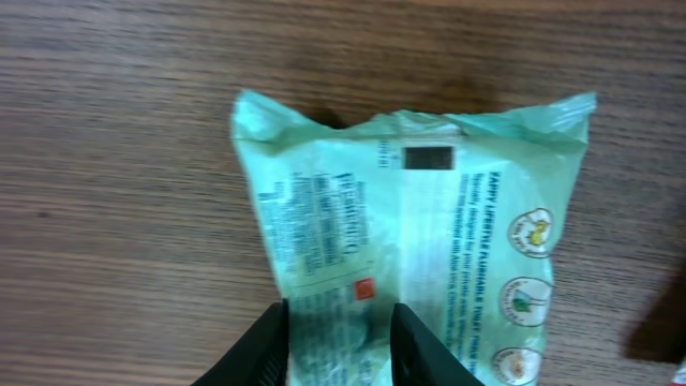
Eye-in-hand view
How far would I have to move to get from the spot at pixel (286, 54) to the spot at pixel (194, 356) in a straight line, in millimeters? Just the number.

113

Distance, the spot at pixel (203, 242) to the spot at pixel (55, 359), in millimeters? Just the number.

84

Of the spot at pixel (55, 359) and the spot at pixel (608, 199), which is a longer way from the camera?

spot at pixel (55, 359)

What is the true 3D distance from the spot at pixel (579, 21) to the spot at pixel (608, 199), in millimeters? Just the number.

52

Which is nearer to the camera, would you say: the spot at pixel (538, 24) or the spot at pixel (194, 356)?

spot at pixel (538, 24)

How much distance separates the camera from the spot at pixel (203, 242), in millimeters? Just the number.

114

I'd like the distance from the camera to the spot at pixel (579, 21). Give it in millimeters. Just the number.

88

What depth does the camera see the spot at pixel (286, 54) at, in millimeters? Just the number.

94

